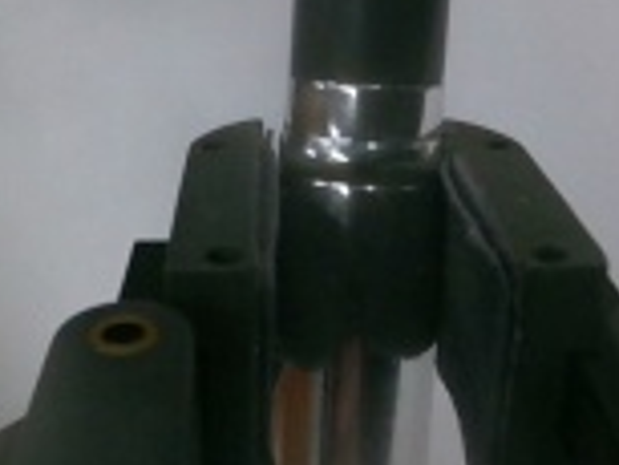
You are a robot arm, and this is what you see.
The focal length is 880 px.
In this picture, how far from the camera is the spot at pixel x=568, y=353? 7.4 centimetres from the camera.
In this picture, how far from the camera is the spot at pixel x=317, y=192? 7.9 centimetres from the camera.
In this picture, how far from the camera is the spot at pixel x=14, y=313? 22.3 centimetres from the camera.
